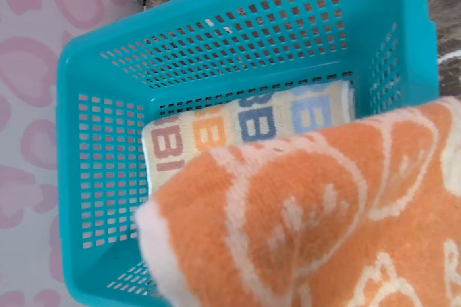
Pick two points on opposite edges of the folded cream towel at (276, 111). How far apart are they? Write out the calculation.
True size ≈ 24.7 cm
Edges: (145, 160), (350, 85)
Apparent size = √((350 − 145)² + (160 − 85)²) = 218 px
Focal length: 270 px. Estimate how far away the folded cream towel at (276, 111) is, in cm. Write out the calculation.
Distance = focal length × true size / apparent size = 270 × 24.7 / 218 = 30.6 cm
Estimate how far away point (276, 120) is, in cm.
27.3
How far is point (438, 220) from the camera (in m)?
0.110
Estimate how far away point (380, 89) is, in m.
0.216
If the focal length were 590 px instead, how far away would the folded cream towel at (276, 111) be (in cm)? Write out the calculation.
Distance = focal length × true size / apparent size = 590 × 24.7 / 218 = 66.8 cm
